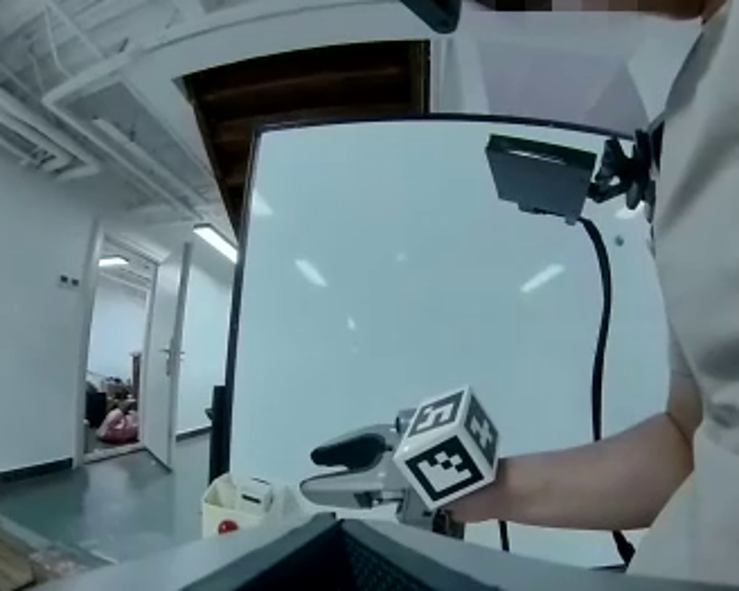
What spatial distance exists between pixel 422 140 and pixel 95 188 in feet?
9.945

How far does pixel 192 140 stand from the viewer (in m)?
2.040

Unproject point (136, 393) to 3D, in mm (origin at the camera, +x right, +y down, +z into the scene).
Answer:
(-2502, 983, 3047)

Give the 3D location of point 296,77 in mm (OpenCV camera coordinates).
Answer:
(-360, -1164, 1678)

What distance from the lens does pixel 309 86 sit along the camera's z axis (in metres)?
1.728

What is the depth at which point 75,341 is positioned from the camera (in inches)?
84.02

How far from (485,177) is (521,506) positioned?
58.4 cm

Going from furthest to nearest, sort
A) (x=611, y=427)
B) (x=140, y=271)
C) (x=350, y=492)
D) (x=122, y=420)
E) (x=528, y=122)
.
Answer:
1. (x=140, y=271)
2. (x=122, y=420)
3. (x=528, y=122)
4. (x=611, y=427)
5. (x=350, y=492)

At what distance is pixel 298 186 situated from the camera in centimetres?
68.5

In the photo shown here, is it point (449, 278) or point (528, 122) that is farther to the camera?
point (528, 122)

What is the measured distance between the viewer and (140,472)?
211.1 cm

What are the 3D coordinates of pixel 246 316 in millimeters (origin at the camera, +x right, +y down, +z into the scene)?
(-233, 37, 620)

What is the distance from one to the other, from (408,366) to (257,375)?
10.85 inches

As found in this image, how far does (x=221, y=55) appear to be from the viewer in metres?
1.450

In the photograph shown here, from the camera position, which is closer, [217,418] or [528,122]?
[217,418]

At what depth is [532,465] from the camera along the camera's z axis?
0.291 metres

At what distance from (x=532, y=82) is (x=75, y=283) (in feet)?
10.879

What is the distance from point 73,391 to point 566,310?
3140mm

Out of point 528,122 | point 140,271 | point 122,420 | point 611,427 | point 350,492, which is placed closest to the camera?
point 350,492

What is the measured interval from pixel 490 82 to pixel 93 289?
312.8cm

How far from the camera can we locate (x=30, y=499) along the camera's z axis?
48.39 inches

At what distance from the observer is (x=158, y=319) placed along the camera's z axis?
2.881 m

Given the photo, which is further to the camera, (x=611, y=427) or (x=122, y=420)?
(x=122, y=420)
